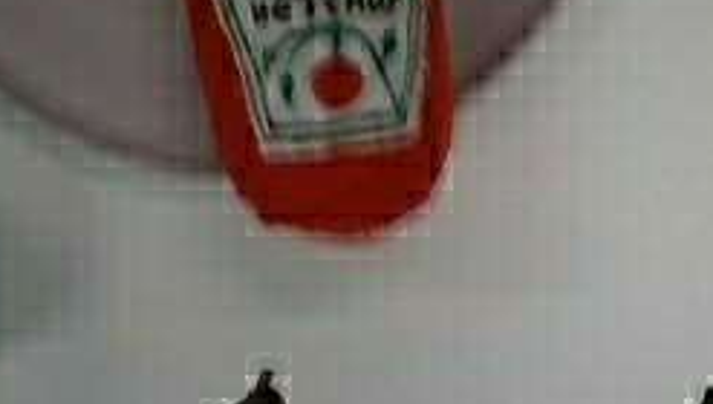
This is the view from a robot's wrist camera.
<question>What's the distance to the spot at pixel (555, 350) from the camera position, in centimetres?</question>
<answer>28.6 cm.</answer>
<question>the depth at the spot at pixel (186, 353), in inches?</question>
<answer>11.0 in.</answer>
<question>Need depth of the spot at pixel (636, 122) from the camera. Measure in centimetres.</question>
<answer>30.8 cm.</answer>
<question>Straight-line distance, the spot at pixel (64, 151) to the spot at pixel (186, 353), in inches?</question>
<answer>3.2 in.</answer>
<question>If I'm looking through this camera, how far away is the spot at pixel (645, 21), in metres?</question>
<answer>0.314 m.</answer>
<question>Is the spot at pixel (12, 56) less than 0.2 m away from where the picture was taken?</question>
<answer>Nope.</answer>
